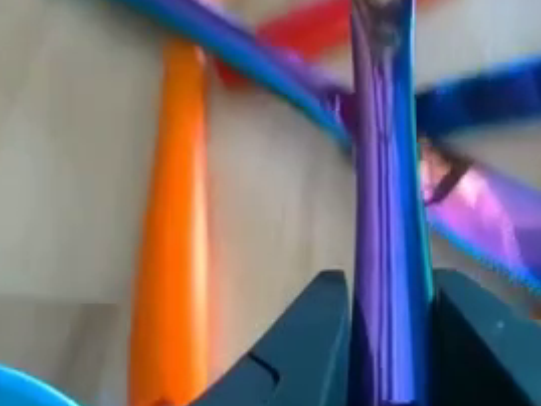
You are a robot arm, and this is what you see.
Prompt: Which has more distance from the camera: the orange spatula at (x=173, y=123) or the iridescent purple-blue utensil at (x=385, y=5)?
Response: The orange spatula

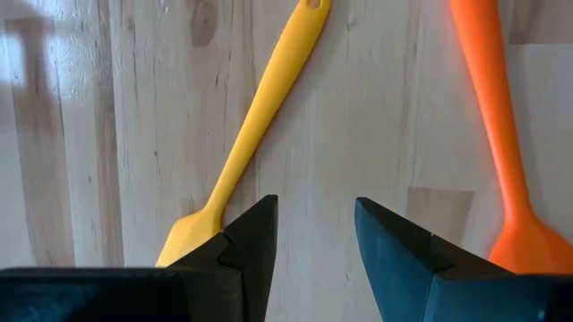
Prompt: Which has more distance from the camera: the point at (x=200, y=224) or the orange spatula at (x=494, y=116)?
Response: The point at (x=200, y=224)

